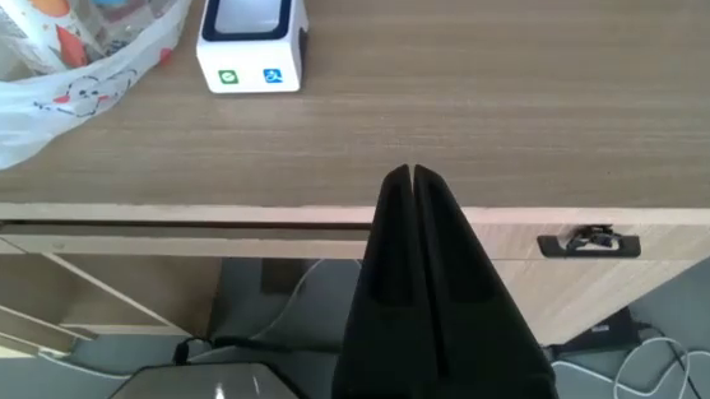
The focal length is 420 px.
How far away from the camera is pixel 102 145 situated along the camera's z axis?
0.425 metres

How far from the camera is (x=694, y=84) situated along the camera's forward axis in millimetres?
442

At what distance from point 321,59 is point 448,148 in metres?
0.186

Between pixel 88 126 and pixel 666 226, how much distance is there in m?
0.611

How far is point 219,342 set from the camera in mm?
1021

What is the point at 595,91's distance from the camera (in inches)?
17.32

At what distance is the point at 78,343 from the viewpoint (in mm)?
1043

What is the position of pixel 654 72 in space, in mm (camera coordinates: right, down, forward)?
(340, -145, 453)

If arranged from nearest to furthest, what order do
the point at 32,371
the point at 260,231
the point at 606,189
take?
the point at 606,189 < the point at 260,231 < the point at 32,371

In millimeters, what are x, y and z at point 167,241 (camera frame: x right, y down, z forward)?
(-220, 50, 501)

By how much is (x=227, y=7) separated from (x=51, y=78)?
6.83 inches

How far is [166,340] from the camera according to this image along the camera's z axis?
103.8 centimetres

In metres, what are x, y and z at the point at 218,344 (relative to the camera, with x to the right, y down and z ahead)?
(-0.328, 0.352, 1.018)

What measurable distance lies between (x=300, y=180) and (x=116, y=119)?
21.4 cm

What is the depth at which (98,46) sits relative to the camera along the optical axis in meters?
0.467

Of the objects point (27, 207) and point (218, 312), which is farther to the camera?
point (218, 312)

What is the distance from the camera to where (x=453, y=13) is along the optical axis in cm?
51.8

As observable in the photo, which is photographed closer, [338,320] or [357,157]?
[357,157]

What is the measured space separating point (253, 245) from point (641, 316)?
1072 mm

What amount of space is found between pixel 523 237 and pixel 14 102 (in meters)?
0.500

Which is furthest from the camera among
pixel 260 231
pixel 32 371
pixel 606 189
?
pixel 32 371

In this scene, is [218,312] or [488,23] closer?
[488,23]

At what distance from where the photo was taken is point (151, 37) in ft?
1.449
